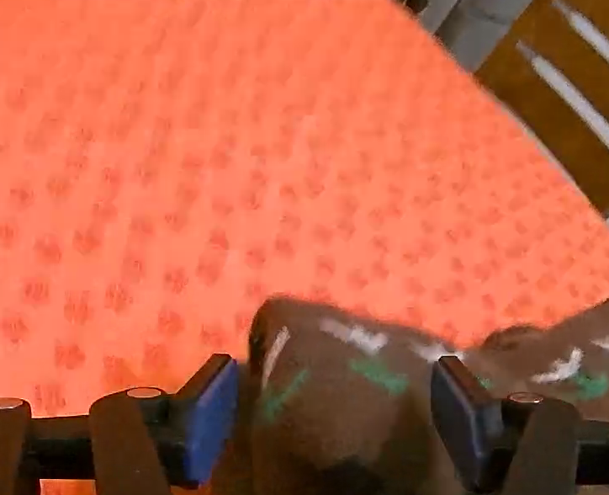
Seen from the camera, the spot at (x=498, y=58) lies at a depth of 113.0 cm.
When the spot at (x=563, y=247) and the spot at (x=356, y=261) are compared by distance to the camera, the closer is the spot at (x=356, y=261).
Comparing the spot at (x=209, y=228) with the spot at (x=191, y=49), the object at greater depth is the spot at (x=191, y=49).
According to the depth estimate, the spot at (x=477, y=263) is 37.3 cm from the camera.
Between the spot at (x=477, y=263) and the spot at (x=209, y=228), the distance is 17.2 cm.
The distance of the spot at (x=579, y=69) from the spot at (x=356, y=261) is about 93.2 cm.
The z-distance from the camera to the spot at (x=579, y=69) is 105.0 cm.
